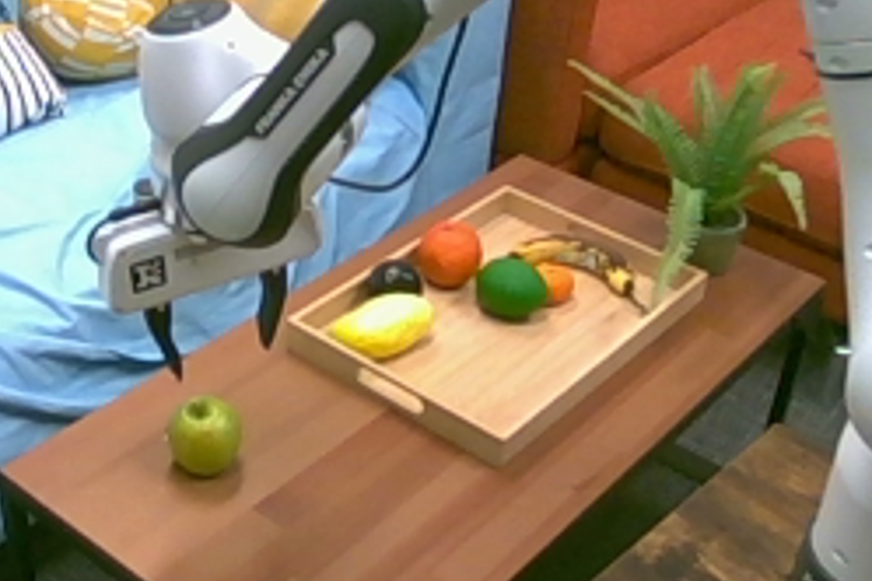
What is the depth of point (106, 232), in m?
1.15
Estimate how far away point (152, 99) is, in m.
1.08
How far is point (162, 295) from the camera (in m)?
1.19
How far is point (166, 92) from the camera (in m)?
1.07
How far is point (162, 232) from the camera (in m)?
1.16
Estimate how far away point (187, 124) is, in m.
1.08
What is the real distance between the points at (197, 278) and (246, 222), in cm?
21.1
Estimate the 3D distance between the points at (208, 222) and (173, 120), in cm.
11.7
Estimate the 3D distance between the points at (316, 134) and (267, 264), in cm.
28.9
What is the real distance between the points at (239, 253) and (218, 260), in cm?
2.0
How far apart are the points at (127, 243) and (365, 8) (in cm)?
34.4
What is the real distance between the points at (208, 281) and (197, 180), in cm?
22.2
